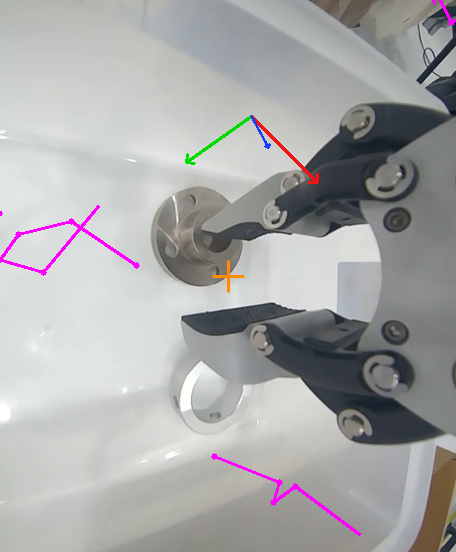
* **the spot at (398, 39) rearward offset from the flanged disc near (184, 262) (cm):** 109.8
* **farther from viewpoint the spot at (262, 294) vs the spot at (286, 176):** spot at (262, 294)
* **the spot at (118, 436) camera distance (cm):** 13.8
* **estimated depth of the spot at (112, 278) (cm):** 13.7
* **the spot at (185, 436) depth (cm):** 15.9
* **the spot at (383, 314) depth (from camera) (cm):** 6.5
